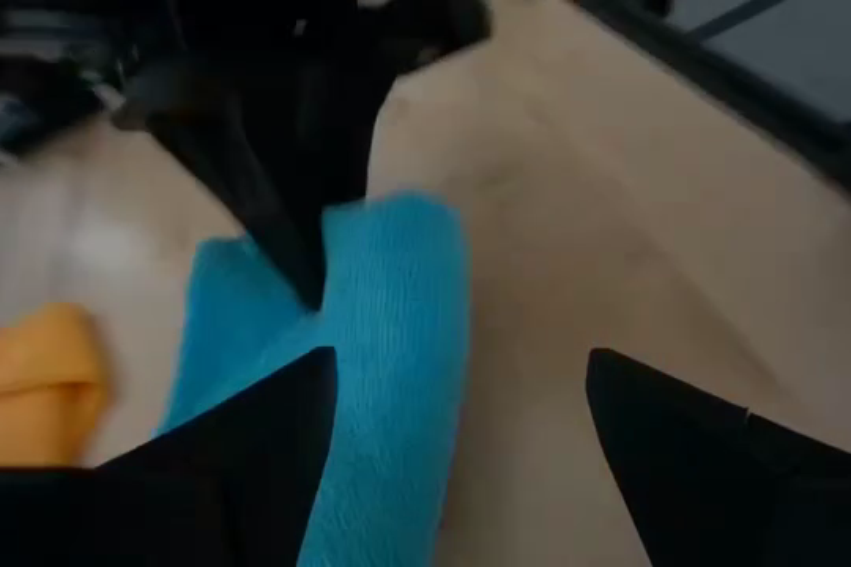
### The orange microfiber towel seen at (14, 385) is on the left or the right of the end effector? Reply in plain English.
left

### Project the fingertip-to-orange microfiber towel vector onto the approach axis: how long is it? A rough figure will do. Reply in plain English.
9 cm from the fingertips.

